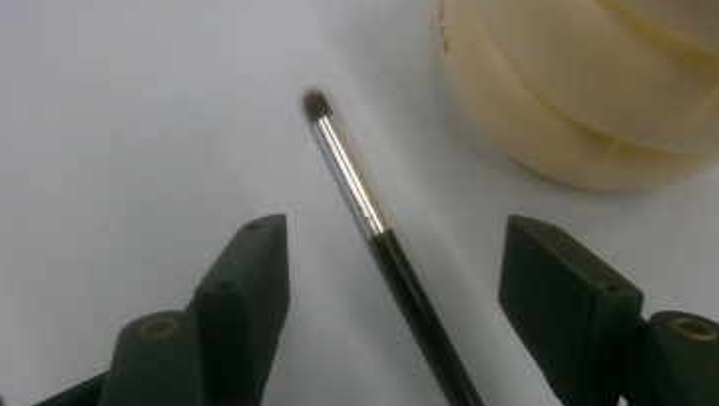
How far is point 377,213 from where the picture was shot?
0.14m

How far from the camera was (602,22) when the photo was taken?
3.20 inches

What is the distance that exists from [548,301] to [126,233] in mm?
124

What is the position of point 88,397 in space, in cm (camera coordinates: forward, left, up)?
(6.0, 3.9, -2.8)

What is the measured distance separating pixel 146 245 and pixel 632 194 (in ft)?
0.52

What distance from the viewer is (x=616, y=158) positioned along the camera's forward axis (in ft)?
0.37

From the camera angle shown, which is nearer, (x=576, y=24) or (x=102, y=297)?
(x=576, y=24)

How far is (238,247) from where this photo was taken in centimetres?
8.2

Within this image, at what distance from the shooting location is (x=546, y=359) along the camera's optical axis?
81 mm

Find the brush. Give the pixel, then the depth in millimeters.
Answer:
[387,247], 135 millimeters

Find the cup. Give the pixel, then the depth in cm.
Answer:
[620,88], 8.8 cm

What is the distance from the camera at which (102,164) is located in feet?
0.47

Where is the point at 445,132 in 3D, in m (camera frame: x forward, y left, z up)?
(0.147, -0.029, 0.024)

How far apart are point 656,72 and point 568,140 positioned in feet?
0.11

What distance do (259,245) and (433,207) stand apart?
0.07 meters

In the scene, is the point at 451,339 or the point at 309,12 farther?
the point at 309,12

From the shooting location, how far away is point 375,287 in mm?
136

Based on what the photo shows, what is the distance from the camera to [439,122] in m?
0.15
